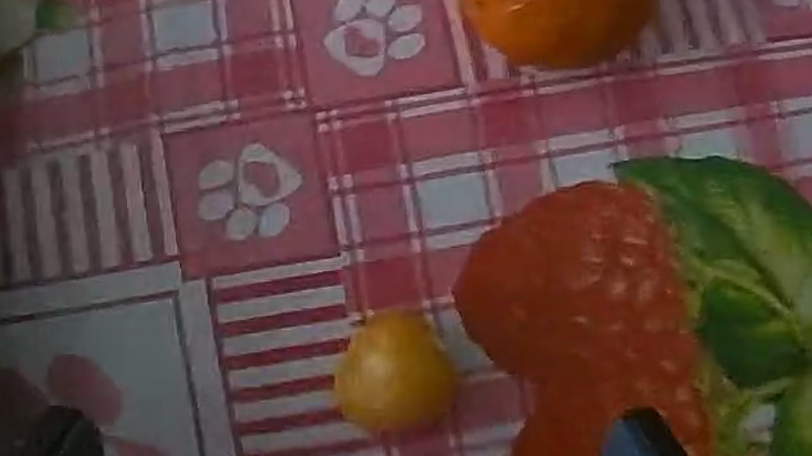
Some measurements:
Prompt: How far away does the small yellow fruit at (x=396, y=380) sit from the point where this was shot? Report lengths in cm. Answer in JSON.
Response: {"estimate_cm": 13.3}

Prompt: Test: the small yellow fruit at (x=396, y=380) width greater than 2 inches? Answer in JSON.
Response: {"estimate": false}

